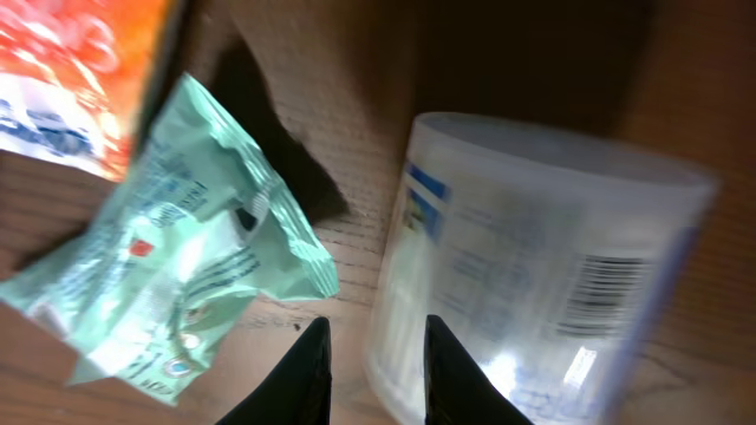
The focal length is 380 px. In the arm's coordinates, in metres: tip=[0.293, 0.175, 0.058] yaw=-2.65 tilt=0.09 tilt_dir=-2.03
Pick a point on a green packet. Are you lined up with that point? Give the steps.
Green packet: pixel (197, 241)
Where the gripper would land: (362, 234)
Gap right in the picture ≈ -0.054 m
Gap up in the picture ≈ 0.013 m
Picture right, in the arm's axes = (cos(yaw), sin(yaw)) = (cos(-2.65), sin(-2.65)) = (-0.882, -0.472)
Picture up, in the arm's axes = (-sin(yaw), cos(yaw)) = (0.472, -0.882)
Move = gap right × picture right + gap up × picture up = -0.054 × (-0.882, -0.472) + 0.013 × (0.472, -0.882) = (0.054, 0.014) m
Goal = tip + move = (0.293, 0.175) + (0.054, 0.014) = (0.347, 0.189) m
Distance to move = √(0.054² + 0.014²) = 0.056 m
Lined up (within 0.02 m)? 0.056 ≥ 0.02, so no
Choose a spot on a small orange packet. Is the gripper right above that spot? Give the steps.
Small orange packet: pixel (77, 43)
Where the gripper would land: (362, 234)
Gap right in the picture ≈ -0.075 m
Gap up in the picture ≈ 0.071 m
Picture right, in the arm's axes = (cos(yaw), sin(yaw)) = (cos(-2.65), sin(-2.65)) = (-0.882, -0.472)
Picture up, in the arm's axes = (-sin(yaw), cos(yaw)) = (0.472, -0.882)
Move = gap right × picture right + gap up × picture up = -0.075 × (-0.882, -0.472) + 0.071 × (0.472, -0.882) = (0.100, -0.027) m
Goal = tip + move = (0.293, 0.175) + (0.100, -0.027) = (0.393, 0.148) m
Distance to move = √(0.100² + (-0.027)²) = 0.104 m
Lined up (within 0.02 m)? 0.104 ≥ 0.02, so no
